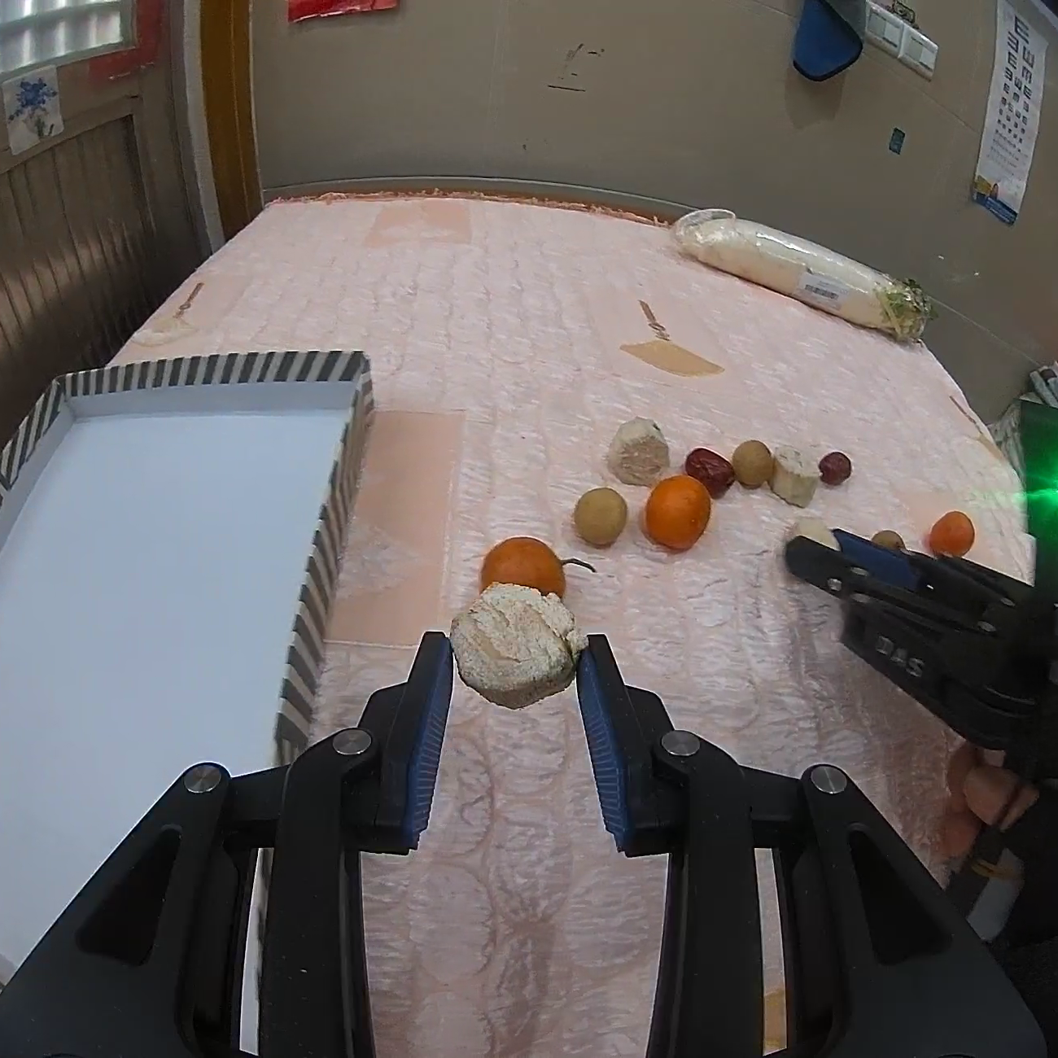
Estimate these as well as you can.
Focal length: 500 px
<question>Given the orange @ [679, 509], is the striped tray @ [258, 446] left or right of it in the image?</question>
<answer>Left.</answer>
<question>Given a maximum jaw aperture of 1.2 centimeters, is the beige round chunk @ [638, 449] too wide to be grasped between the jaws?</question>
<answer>Yes.</answer>
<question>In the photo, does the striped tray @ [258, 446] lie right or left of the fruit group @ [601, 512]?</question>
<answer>Left.</answer>
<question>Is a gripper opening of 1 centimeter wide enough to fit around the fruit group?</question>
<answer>No.</answer>
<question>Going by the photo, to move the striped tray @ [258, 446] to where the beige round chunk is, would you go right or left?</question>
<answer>Right.</answer>
